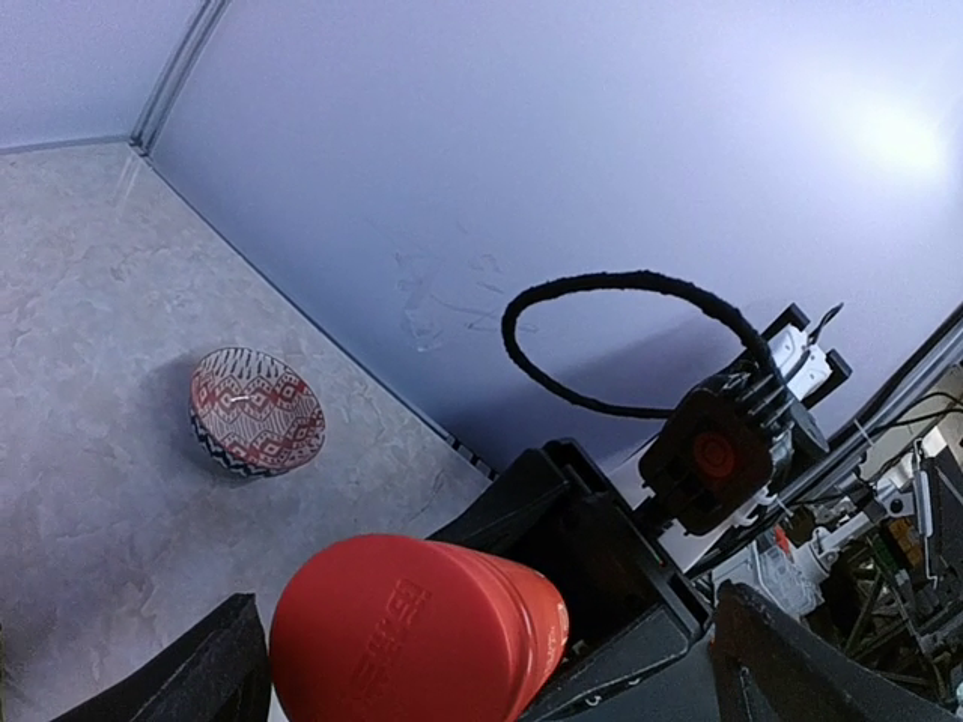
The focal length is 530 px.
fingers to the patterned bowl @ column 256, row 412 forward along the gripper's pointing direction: 30.5 cm.
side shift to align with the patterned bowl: Left: 19.5 cm.
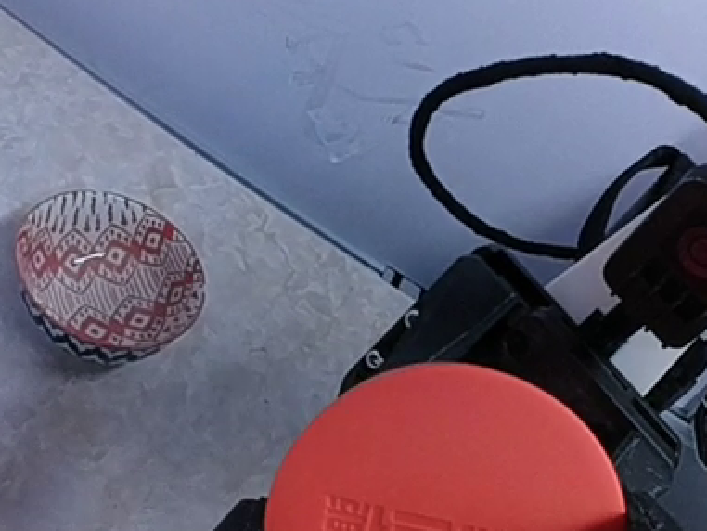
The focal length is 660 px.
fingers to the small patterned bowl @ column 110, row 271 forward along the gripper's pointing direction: 26.5 cm.
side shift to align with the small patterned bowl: Left: 20.9 cm.
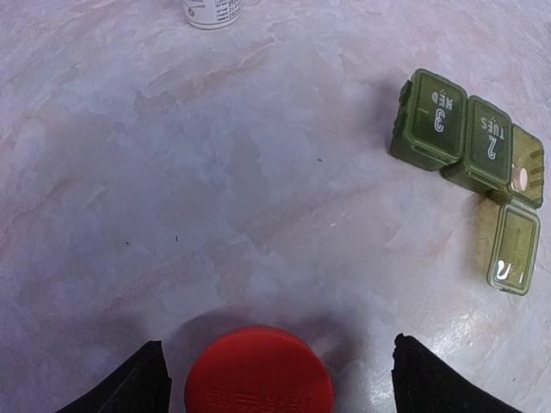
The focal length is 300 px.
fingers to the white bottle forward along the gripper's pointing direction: 10.6 cm.
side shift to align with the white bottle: Left: 4.0 cm.
